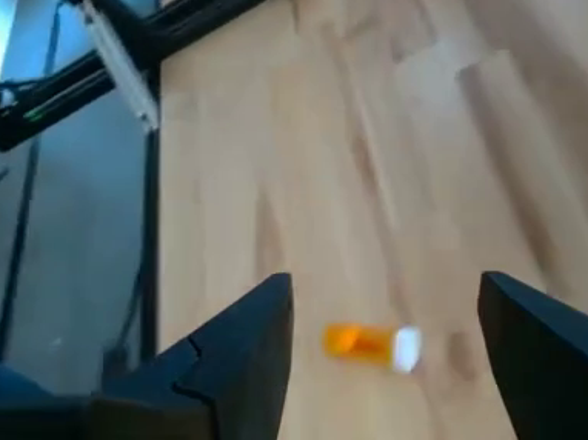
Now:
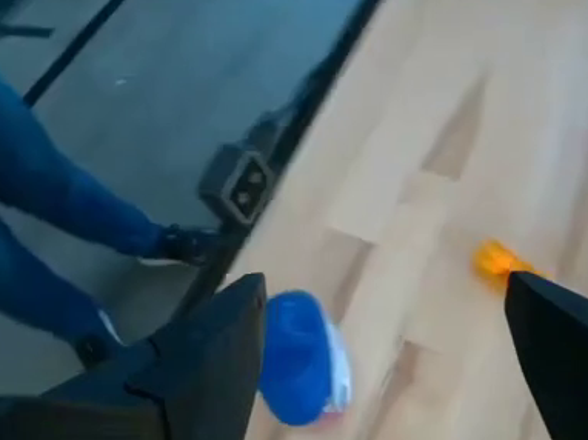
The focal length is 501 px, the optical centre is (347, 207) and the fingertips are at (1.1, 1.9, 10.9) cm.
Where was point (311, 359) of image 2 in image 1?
out of view
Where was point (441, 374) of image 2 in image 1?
out of view
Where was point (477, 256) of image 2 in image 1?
[328, 344]
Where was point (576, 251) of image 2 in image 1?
[402, 287]
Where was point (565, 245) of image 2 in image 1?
[392, 287]
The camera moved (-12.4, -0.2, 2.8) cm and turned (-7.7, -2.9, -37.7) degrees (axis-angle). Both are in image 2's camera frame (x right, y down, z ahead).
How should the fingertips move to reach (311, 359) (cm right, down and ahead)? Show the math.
Same point in image 1: out of view, so can't triangulate
Depth by eye: about 25.3 cm
Right of the camera = (x - centre x) * depth / focal length = (311 - 347) * 25.3 / 501 = -1.8 cm
Down from the camera = (y - centre y) * depth / focal length = (359 - 207) * 25.3 / 501 = 7.7 cm
Offset = (right, down, depth) - fingertips = (-1.8, 7.7, 25.3) - (1.1, 1.9, 10.9) = (-2.9, 5.8, 14.4) cm
Between the fingers? no
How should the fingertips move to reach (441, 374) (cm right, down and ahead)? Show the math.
Same point in image 1: out of view, so can't triangulate
Depth by eye: about 30.8 cm
Right of the camera = (x - centre x) * depth / focal length = (441 - 347) * 30.8 / 501 = 5.8 cm
Down from the camera = (y - centre y) * depth / focal length = (374 - 207) * 30.8 / 501 = 10.3 cm
Offset = (right, down, depth) - fingertips = (5.8, 10.3, 30.8) - (1.1, 1.9, 10.9) = (4.7, 8.4, 19.9) cm
Between the fingers? no
